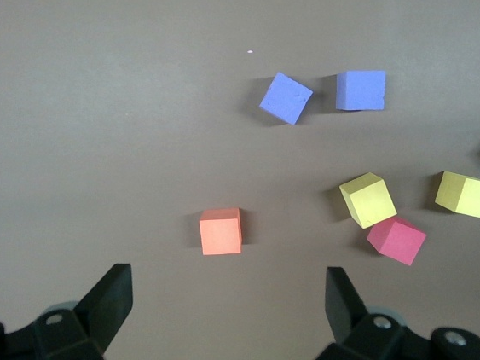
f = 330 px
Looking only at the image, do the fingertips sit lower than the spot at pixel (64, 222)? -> yes
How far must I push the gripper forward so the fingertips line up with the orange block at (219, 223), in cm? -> roughly 36.4 centimetres
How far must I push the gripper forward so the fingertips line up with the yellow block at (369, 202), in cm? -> roughly 36.2 centimetres
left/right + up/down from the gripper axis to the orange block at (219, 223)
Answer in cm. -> 3.9 centimetres left and 7.5 centimetres down
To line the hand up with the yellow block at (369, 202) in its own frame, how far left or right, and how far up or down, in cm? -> 20.1 centimetres right and 3.9 centimetres down
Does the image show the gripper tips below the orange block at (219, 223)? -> yes
